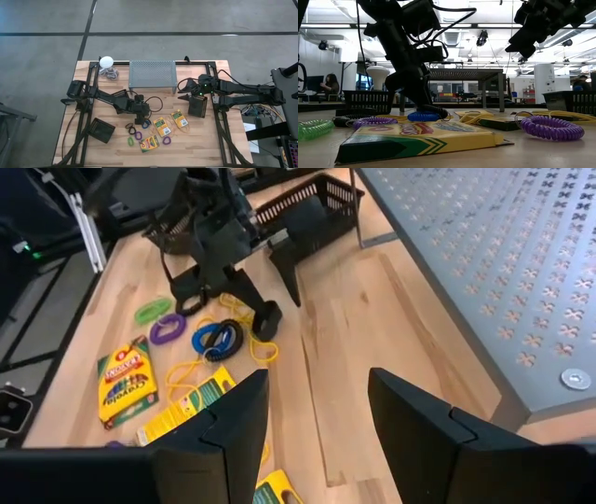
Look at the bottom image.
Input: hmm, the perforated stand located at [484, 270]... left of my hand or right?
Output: Right.
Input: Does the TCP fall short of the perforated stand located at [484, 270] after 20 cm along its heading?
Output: Nope.
